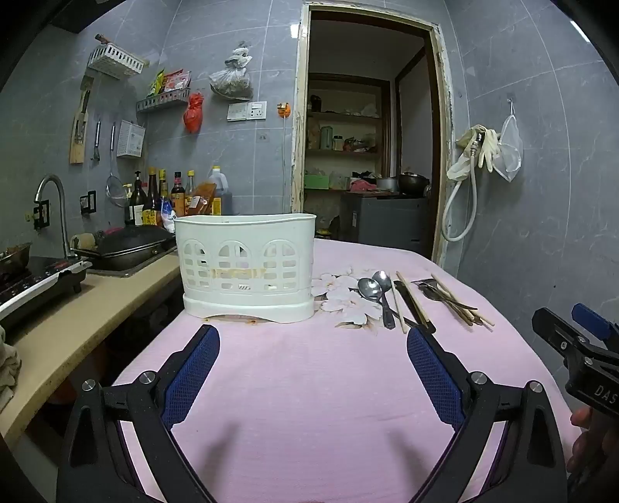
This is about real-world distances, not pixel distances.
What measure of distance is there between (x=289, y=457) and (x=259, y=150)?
1.014 m

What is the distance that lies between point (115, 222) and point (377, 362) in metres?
1.058

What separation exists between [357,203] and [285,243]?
1223 mm

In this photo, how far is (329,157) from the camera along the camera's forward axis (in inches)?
85.21

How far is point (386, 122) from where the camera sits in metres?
1.923

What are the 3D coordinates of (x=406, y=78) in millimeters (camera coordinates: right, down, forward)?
(833, -1591, 1486)

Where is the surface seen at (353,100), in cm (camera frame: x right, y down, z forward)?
(43.1, -161.7, 197.5)

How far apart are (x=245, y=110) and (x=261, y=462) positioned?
1.098 meters

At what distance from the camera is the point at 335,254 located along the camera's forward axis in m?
0.569

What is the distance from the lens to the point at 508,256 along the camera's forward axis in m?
0.694

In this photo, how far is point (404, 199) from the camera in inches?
53.21

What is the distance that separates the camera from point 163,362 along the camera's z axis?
193 mm

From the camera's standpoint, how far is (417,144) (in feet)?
5.011

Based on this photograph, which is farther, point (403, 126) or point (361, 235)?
point (403, 126)

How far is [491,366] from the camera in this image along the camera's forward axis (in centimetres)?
18.8

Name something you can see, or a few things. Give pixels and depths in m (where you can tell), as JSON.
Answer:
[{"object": "tap", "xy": [63, 216]}, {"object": "counter", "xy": [97, 306]}, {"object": "utensils", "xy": [381, 294], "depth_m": 0.379}, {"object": "pan", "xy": [128, 244], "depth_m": 0.491}]

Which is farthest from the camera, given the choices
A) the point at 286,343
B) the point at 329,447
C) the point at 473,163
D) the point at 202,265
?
the point at 473,163

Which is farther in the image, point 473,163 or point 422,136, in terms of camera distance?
point 422,136
